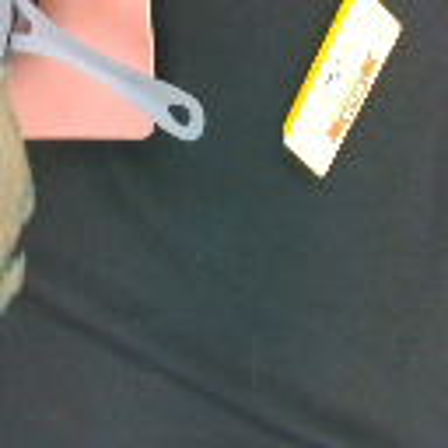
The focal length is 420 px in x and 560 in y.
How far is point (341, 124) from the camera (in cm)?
27.8
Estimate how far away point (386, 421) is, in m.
0.371
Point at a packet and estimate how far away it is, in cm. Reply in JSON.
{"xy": [341, 85], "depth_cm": 27.1}
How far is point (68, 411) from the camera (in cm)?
35.9
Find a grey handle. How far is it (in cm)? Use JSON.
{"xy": [124, 89], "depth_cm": 20.5}
